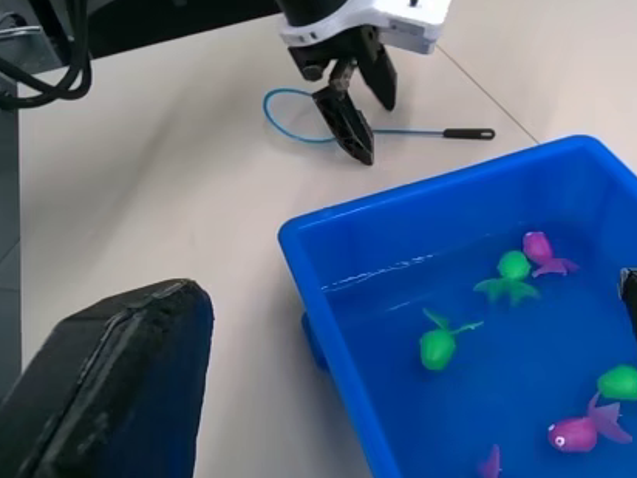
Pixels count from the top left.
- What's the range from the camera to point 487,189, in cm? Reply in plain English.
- From the viewpoint of this photo, point 487,189 is 33.8 cm away.
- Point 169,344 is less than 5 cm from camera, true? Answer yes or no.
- No.
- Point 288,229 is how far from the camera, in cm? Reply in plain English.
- The estimated depth of point 288,229 from the camera is 32.3 cm.
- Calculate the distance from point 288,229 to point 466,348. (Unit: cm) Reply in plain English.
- The real-world distance between point 288,229 and point 466,348 is approximately 11.5 cm.
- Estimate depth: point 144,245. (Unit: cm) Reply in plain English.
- In this image, the depth of point 144,245 is roughly 43.8 cm.
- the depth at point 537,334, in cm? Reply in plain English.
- Point 537,334 is at a depth of 31.7 cm.
